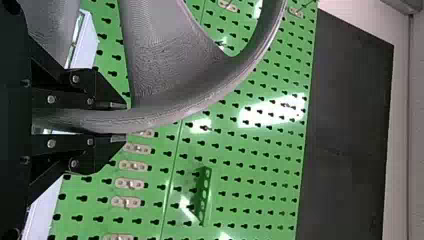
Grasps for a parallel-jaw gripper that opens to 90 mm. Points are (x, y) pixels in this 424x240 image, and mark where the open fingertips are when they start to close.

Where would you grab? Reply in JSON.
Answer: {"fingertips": [[194, 197], [217, 197]]}

